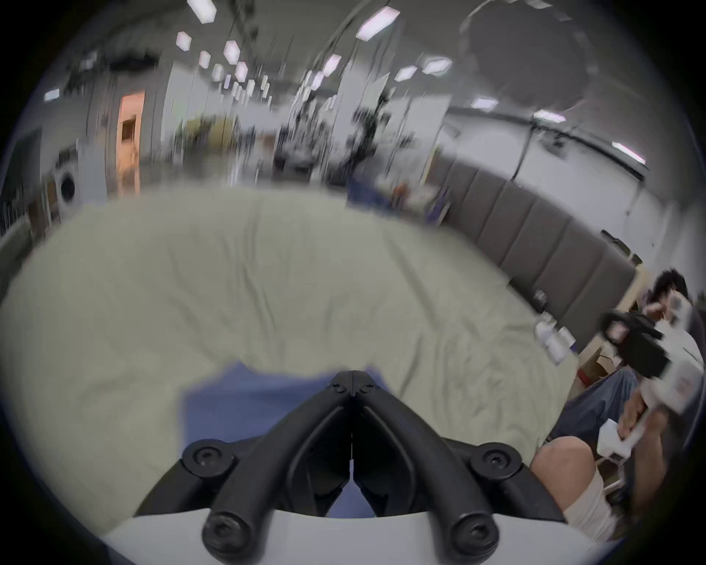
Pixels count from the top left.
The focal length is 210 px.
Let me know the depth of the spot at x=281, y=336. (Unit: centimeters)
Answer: 25.8 centimeters
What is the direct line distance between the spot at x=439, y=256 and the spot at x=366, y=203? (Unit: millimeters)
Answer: 420 millimeters
